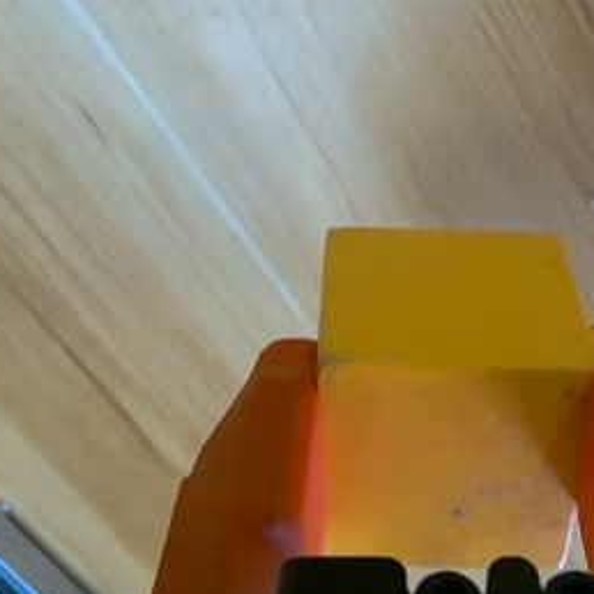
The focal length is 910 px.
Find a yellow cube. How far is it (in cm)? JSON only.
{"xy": [459, 351], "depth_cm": 12.3}
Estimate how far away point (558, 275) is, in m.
0.137
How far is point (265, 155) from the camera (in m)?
0.215
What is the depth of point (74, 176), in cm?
21.8
